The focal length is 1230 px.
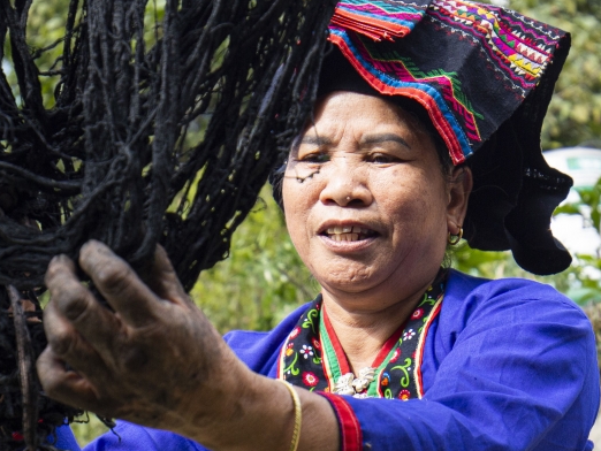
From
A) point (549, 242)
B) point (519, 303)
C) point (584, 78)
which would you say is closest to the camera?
point (519, 303)

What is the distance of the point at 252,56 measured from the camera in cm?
143

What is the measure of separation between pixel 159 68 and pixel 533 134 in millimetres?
886

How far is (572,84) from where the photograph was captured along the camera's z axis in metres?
8.13

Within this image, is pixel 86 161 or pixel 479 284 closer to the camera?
pixel 86 161

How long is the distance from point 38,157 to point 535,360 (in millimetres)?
672

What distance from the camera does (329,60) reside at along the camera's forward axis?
191 cm

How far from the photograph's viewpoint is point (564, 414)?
5.06 ft

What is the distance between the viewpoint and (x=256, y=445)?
3.90 feet

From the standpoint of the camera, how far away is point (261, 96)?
4.62 feet

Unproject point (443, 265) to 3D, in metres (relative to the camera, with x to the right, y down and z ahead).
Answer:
(0.24, 0.07, 2.10)

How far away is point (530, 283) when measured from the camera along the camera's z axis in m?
1.81

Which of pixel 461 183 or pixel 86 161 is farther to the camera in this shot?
pixel 461 183

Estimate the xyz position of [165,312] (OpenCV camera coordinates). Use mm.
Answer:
(-122, 78, 1102)

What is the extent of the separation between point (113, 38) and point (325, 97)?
611 mm

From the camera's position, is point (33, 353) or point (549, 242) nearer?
point (33, 353)

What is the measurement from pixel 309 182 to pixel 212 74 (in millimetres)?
468

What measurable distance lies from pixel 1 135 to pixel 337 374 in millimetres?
780

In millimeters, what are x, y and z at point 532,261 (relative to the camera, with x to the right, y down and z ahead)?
(393, 61, 2110)

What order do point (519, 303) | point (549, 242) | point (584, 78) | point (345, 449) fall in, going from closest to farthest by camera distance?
point (345, 449), point (519, 303), point (549, 242), point (584, 78)

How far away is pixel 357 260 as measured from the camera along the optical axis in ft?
6.02

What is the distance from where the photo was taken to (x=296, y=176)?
1884 millimetres

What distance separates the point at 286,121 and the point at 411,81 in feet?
1.48
